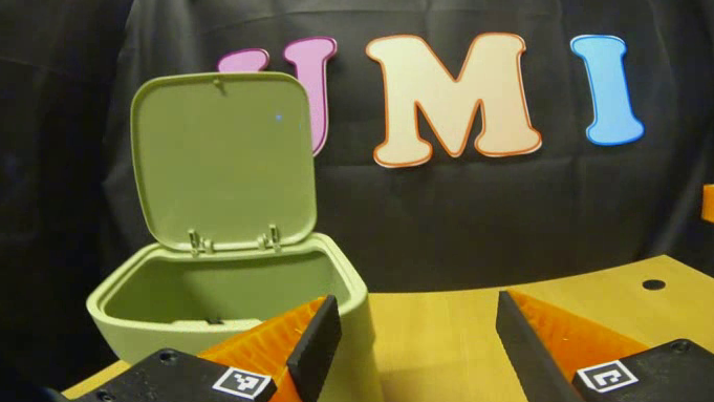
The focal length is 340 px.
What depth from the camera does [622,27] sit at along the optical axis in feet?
1.563

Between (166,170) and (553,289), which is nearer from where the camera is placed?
(166,170)

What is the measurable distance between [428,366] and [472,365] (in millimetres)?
67

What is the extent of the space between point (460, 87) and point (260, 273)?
516mm

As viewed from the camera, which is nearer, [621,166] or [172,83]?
[172,83]

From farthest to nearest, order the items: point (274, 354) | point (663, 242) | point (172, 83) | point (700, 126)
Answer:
point (663, 242), point (700, 126), point (172, 83), point (274, 354)

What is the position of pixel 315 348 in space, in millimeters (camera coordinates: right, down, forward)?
(-19, 67, 122)

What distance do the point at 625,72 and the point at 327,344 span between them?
0.768 m

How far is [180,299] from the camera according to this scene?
0.332m

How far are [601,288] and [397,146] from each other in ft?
1.830

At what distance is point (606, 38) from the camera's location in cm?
48.7

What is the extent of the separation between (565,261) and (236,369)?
2.500 ft

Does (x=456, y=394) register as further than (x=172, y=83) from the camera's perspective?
Yes

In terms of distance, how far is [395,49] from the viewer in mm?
598

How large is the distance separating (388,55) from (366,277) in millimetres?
555

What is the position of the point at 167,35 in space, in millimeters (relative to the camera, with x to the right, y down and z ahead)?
(-533, -453, 684)

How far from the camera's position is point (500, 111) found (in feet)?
1.925

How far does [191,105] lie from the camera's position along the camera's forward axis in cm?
29.1

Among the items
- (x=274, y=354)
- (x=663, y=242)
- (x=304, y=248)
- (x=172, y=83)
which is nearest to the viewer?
(x=274, y=354)

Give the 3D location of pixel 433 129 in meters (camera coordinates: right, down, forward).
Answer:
(0.147, -0.155, 0.619)

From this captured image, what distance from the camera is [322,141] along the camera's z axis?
66.6cm

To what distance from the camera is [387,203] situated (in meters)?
0.683

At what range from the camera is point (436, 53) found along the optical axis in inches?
23.22
